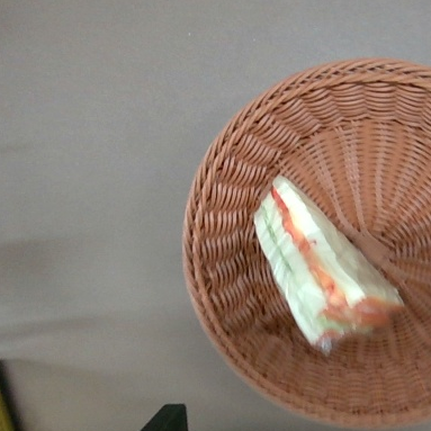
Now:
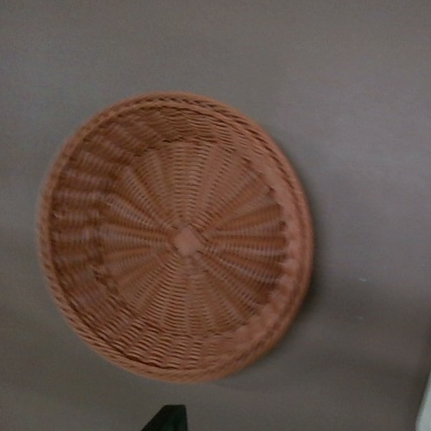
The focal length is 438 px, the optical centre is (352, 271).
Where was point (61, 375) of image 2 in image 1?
out of view
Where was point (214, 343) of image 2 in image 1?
out of view
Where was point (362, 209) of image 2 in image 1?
out of view
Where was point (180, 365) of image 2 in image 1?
[419, 396]
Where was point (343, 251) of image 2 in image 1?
out of view
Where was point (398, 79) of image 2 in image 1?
out of view
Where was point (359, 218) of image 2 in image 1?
out of view
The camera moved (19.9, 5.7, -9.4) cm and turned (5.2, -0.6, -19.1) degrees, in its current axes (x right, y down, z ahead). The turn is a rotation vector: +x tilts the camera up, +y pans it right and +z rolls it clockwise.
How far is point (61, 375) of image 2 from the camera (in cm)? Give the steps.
In image 1: out of view, so can't triangulate
Depth by eye ≈ 52.8 cm
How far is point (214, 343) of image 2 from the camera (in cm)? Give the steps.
In image 1: out of view, so can't triangulate
Depth by eye ≈ 47.2 cm
